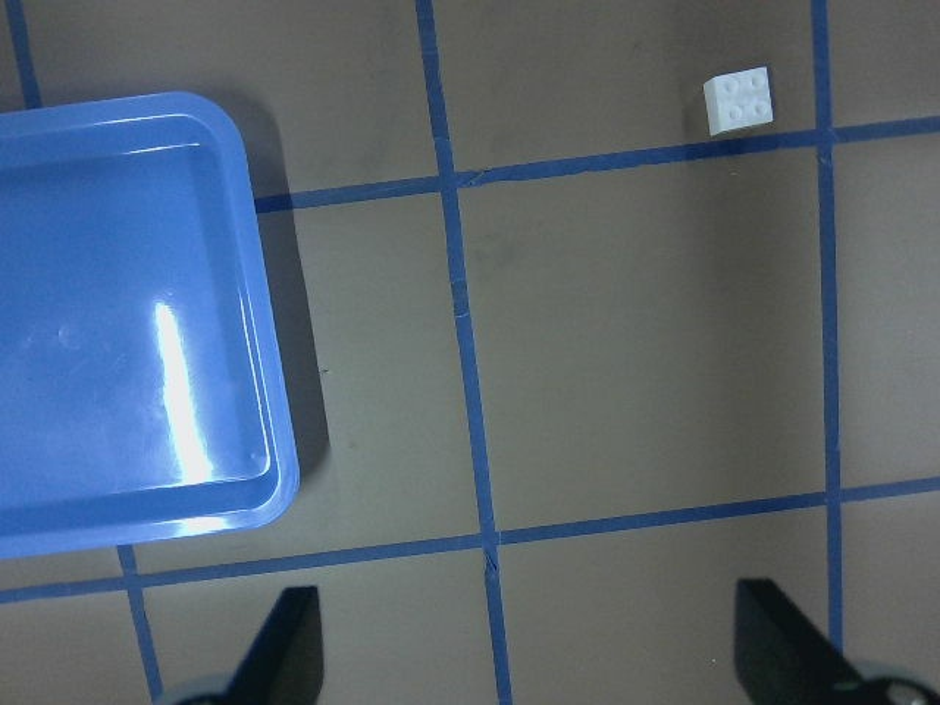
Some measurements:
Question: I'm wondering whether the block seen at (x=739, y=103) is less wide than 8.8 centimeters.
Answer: Yes.

